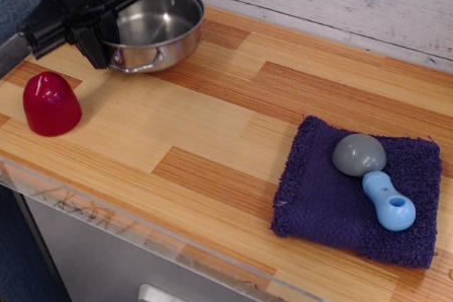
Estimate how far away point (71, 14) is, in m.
0.453
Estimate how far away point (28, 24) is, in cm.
44.7
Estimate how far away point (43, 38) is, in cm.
46.4
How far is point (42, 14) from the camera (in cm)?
45.3
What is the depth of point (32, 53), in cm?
46.0
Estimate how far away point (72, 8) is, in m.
0.450
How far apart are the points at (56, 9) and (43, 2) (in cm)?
1.4
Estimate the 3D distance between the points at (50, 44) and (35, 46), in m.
0.010
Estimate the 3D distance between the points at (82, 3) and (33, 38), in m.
0.044
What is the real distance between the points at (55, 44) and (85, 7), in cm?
3.9
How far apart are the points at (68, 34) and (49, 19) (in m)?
0.024
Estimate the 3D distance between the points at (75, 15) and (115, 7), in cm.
3.2
